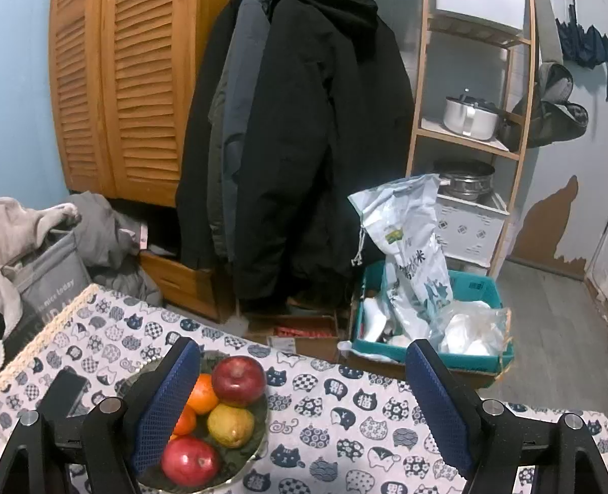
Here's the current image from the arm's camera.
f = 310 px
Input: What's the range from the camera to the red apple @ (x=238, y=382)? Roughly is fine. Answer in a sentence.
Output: The estimated depth of the red apple @ (x=238, y=382) from the camera is 36 centimetres.
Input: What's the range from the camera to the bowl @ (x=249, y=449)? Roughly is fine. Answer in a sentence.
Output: The estimated depth of the bowl @ (x=249, y=449) from the camera is 35 centimetres.
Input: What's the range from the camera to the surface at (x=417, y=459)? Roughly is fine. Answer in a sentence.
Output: The estimated depth of the surface at (x=417, y=459) from the camera is 35 centimetres.
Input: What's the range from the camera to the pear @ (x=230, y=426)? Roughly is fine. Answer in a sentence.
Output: The estimated depth of the pear @ (x=230, y=426) from the camera is 34 centimetres.
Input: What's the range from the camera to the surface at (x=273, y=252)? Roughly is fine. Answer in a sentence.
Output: The estimated depth of the surface at (x=273, y=252) from the camera is 68 centimetres.
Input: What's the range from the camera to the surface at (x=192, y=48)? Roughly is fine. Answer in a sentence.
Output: The estimated depth of the surface at (x=192, y=48) from the camera is 59 centimetres.
